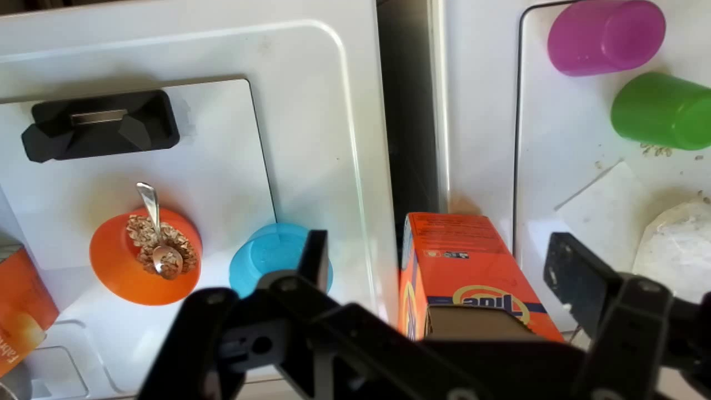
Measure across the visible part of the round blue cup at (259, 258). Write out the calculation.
Actual size ≈ 10.4 cm
Opposite edges: (229, 276), (308, 231)
Size in pixels = √((308 - 229)² + (276 - 231)²) = 91 px
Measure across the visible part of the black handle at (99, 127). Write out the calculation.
Actual size ≈ 6.2 cm
Opposite edges: (96, 96), (102, 155)
Size in pixels = √((102 - 96)² + (155 - 96)²) = 59 px
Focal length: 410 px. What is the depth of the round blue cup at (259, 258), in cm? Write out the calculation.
Depth = focal length · actual size / size in pixels = 410 · 10.4 / 91 = 46.9 cm
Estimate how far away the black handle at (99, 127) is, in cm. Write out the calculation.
Depth = focal length · actual size / size in pixels = 410 · 6.2 / 59 = 43.1 cm
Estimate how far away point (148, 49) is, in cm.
42.2
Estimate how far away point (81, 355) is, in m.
0.568
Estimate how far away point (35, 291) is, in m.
0.503
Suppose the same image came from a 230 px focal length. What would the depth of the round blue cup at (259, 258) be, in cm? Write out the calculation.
Depth = focal length · actual size / size in pixels = 230 · 10.4 / 91 = 26.3 cm
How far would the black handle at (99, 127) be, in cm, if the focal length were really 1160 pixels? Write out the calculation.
Depth = focal length · actual size / size in pixels = 1160 · 6.2 / 59 = 121.9 cm
